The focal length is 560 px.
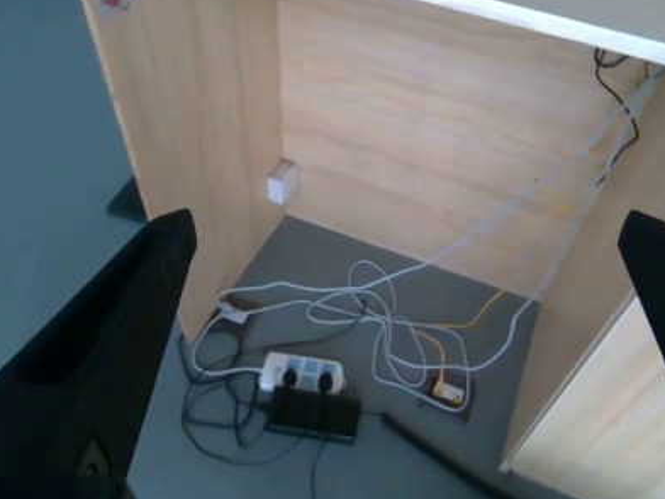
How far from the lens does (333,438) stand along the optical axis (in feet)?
3.779

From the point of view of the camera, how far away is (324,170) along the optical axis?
1.342 m

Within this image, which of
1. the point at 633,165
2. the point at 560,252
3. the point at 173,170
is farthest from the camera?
the point at 560,252

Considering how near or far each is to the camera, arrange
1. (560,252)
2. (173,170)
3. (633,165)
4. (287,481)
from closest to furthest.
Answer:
(633,165) → (173,170) → (287,481) → (560,252)

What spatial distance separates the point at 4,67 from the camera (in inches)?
75.06

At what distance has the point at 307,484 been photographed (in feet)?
3.637

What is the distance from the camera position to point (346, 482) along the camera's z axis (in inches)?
43.81

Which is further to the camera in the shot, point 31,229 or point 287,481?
point 31,229

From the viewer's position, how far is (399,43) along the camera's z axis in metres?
1.045

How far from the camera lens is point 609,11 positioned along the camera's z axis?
0.484 m

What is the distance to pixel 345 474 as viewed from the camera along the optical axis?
1.122 m

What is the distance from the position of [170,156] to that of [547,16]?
67.6 centimetres

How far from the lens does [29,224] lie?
4.939 ft

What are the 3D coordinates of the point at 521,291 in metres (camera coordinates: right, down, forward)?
(0.464, 0.103, 1.361)

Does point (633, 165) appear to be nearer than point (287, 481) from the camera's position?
Yes

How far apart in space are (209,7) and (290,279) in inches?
26.44

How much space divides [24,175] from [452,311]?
120.9 cm

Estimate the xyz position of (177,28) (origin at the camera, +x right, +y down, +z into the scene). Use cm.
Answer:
(-23.1, -33.2, 86.4)

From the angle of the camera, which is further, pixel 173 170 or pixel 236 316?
pixel 236 316

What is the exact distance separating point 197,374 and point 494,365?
25.90 inches

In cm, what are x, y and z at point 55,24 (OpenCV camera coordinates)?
(-96.9, -78.8, 204.8)

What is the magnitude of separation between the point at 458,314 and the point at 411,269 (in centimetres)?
16.5

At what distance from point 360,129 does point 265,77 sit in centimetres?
22.5
